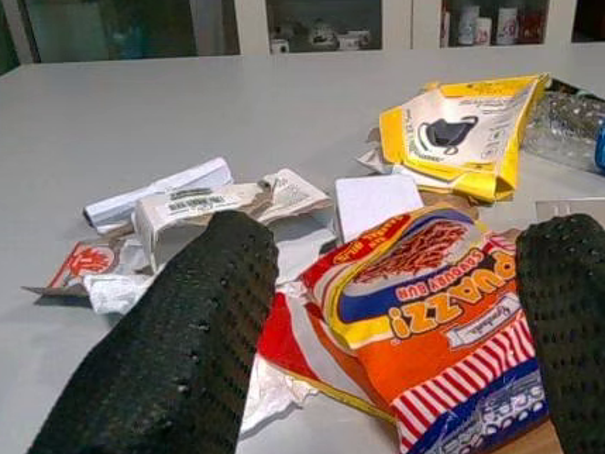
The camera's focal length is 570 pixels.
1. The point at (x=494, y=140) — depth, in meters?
0.426 meters
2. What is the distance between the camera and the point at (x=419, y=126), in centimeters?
43.9 centimeters
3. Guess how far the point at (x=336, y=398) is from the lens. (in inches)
9.6 inches
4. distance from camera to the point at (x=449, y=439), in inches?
7.2 inches
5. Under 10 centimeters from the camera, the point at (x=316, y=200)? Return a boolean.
False
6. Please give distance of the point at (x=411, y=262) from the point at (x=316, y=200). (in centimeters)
10.7 centimeters
